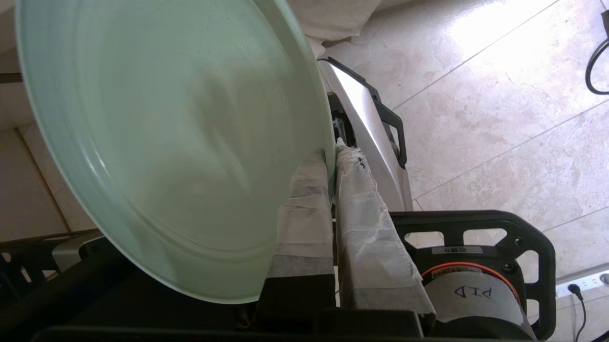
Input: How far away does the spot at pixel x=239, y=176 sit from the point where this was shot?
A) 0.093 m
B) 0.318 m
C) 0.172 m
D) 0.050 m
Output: C)
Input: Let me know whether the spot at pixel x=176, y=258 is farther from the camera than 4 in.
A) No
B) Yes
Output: B)
